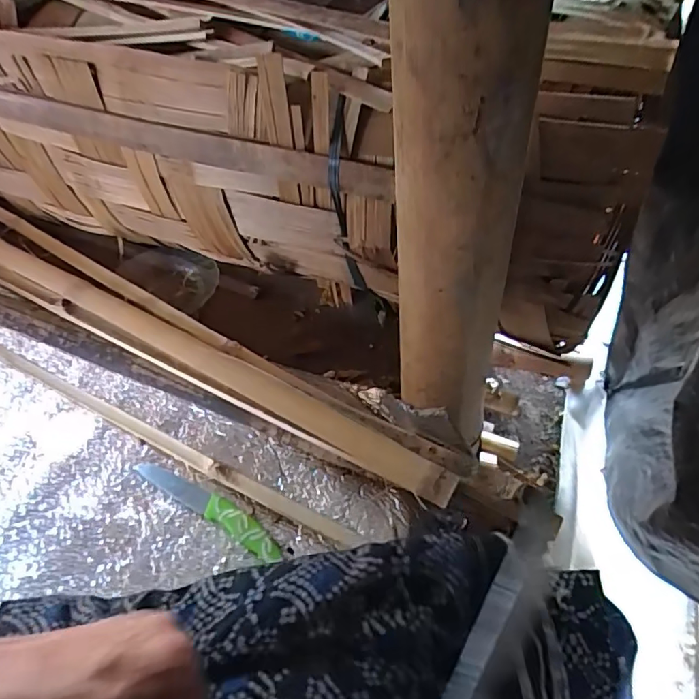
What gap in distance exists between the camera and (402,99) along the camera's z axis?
0.927 feet

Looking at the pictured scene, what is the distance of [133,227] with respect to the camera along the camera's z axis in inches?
24.52

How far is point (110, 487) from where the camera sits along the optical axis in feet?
1.614

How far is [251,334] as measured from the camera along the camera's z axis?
657 mm

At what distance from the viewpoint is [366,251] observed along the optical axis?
0.474 metres

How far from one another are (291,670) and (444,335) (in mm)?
233

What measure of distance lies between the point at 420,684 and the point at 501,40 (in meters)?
0.323

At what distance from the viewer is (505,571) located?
29.4 cm

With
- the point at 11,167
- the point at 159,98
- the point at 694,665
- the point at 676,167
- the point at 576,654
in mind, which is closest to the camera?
the point at 576,654

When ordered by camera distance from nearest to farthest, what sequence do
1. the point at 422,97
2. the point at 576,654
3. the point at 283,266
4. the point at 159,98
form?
1. the point at 422,97
2. the point at 576,654
3. the point at 159,98
4. the point at 283,266

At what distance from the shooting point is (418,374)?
442 mm

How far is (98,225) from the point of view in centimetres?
66.2

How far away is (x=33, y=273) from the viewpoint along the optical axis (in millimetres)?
644

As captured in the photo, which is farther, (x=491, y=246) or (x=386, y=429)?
(x=386, y=429)

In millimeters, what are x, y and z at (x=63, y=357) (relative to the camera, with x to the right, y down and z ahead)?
(-324, 9, 590)

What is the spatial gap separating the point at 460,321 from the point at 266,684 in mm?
251

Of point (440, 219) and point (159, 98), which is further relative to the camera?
point (159, 98)

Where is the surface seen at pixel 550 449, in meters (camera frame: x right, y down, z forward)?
(0.450, 0.225, 1.169)

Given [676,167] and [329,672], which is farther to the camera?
[676,167]

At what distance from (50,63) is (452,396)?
465mm

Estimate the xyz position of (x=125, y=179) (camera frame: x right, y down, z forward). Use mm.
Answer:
(-233, -176, 540)

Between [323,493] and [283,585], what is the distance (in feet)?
0.588

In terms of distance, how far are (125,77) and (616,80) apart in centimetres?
39.6
